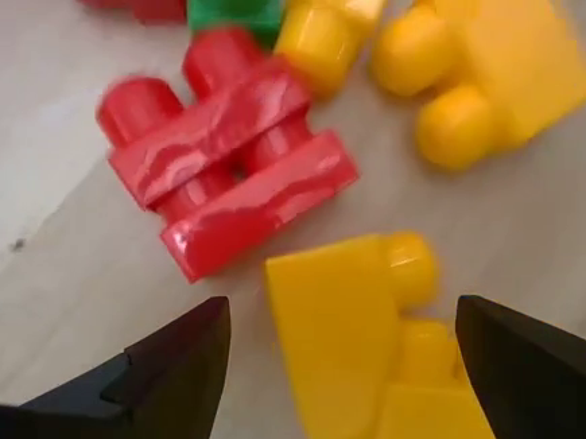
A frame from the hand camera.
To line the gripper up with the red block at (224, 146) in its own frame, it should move 33 millimetres left and 38 millimetres up.
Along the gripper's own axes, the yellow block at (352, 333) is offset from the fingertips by 6 millimetres right, 15 millimetres down and 19 millimetres forward.
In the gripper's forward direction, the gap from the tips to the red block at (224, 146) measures 34 millimetres.
